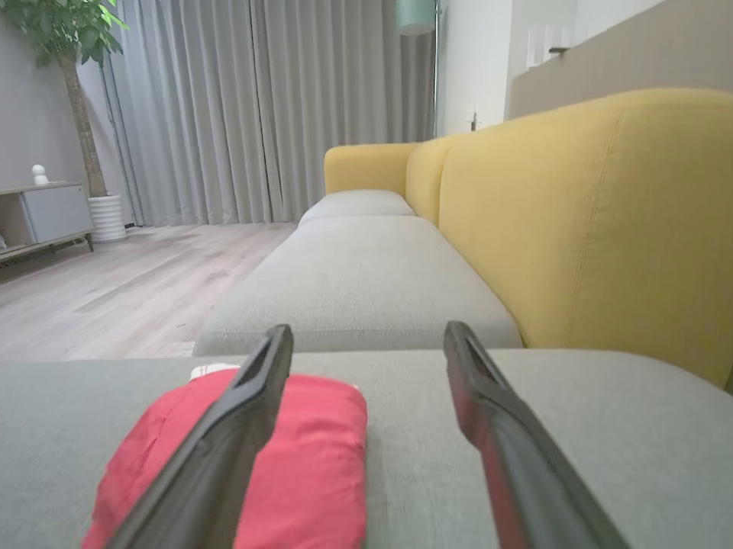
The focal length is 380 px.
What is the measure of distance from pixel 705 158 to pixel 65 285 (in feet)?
8.309

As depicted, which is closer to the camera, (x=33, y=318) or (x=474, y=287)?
(x=474, y=287)

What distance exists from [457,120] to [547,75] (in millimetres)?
1319

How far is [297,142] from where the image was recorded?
11.676 feet

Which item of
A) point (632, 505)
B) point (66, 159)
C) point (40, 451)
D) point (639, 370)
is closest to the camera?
point (632, 505)

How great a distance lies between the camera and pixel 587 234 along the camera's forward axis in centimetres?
52.5

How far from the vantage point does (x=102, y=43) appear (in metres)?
2.711

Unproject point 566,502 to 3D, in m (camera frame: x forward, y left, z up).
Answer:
(0.056, -0.032, -0.036)

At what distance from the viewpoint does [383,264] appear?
0.831 m

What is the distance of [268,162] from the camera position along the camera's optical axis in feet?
11.819

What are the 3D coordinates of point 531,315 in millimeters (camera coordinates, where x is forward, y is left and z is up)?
(629, -277, -69)

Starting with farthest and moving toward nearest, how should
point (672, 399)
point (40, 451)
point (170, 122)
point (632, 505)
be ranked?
point (170, 122) > point (672, 399) > point (40, 451) > point (632, 505)

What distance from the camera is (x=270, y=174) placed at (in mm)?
3631

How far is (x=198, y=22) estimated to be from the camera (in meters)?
3.298

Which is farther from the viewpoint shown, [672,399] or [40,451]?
[672,399]

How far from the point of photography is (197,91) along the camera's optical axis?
3440 mm

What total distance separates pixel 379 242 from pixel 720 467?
2.813 ft

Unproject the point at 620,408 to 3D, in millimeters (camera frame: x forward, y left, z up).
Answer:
(329, -230, -121)

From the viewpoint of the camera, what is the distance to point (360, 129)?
3.526 metres

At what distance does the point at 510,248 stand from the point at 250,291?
0.508 meters

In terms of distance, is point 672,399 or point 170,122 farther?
point 170,122

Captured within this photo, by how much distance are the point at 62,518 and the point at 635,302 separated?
26.09 inches

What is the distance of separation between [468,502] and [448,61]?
3.214 meters
